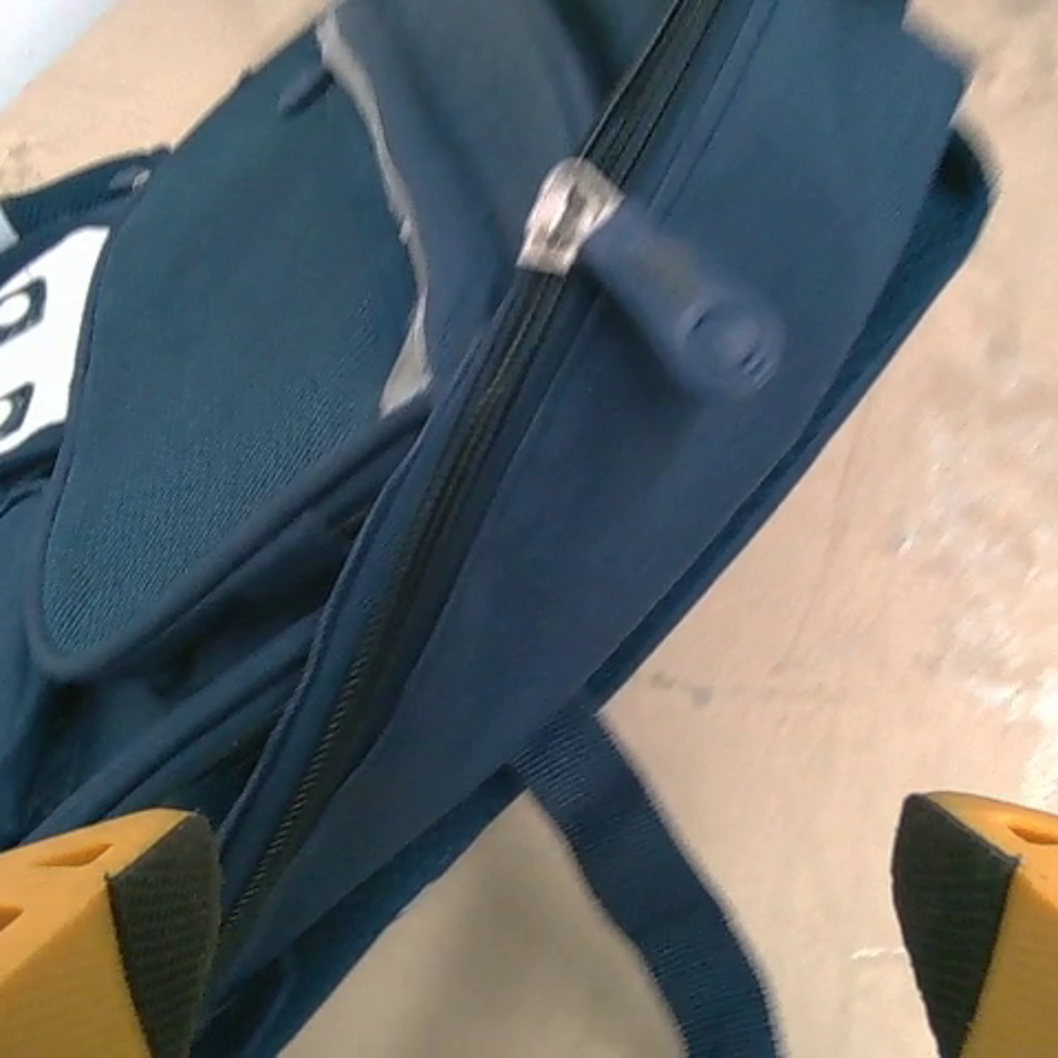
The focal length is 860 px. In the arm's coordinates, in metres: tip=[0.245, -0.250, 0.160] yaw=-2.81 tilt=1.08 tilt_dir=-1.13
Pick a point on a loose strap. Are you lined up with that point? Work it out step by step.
Loose strap: pixel (649, 882)
Where the gripper would land, going straight down: (660, 999)
Error right in the image ≈ 0.004 m
Error up in the image ≈ 0.014 m
Image right, in the arm's axes = (cos(yaw), sin(yaw)) = (cos(-2.81), sin(-2.81)) = (-0.946, -0.326)
Image up, in the arm's axes = (-sin(yaw), cos(yaw)) = (0.326, -0.946)
Move = error right × image right + error up × image up = 0.004 × (-0.946, -0.326) + 0.014 × (0.326, -0.946) = (0.001, -0.015) m
New position = tip + move = (0.245, -0.250) + (0.001, -0.015) = (0.246, -0.265) m
Length of the move = √(0.001² + (-0.015)²) = 0.015 m
Lined up (within 0.02 m)? 0.015 < 0.02, so yes
